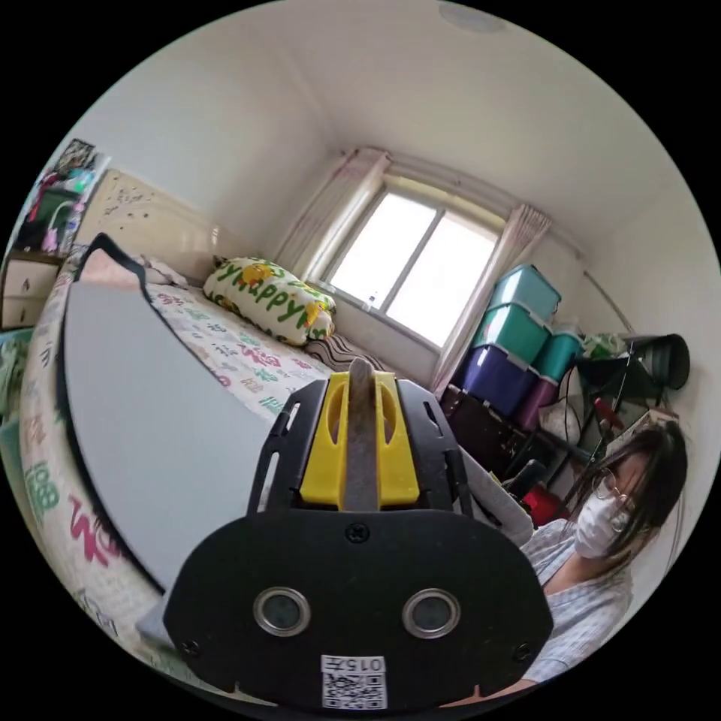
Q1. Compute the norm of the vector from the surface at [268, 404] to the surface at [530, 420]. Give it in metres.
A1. 1.389 m

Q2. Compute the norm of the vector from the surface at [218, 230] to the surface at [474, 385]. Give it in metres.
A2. 2.440 m

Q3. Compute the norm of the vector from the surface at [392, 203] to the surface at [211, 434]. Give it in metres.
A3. 2.616 m

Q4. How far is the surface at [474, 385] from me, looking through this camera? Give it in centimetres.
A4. 116.5 cm

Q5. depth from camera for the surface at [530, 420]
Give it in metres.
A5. 1.016 m

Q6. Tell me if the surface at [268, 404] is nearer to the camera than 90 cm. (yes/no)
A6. yes

